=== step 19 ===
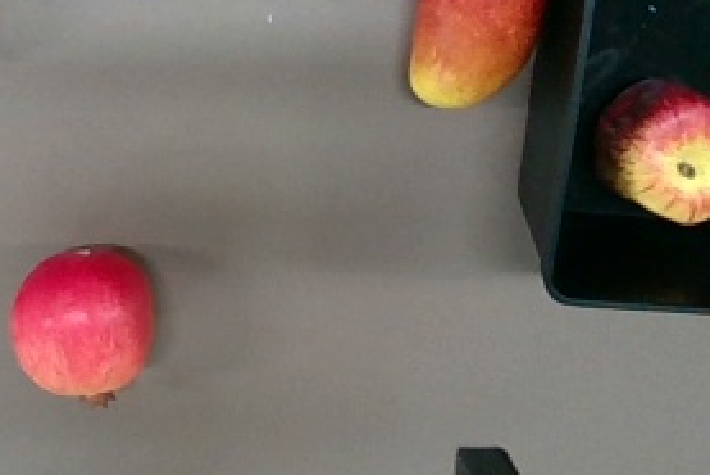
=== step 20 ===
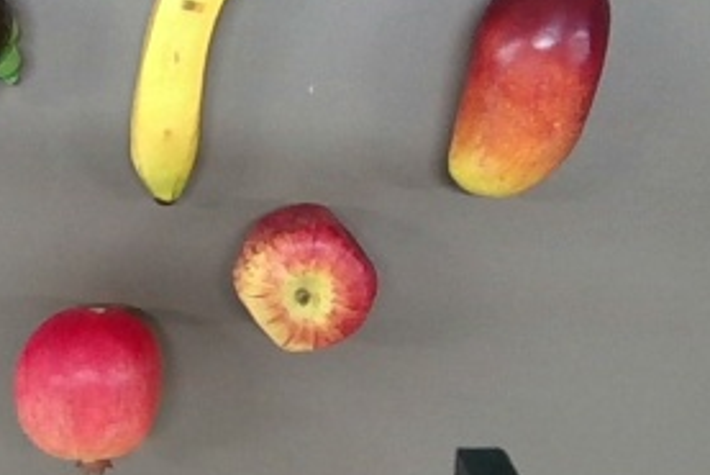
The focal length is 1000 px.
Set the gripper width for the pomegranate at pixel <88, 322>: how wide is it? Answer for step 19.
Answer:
76 mm
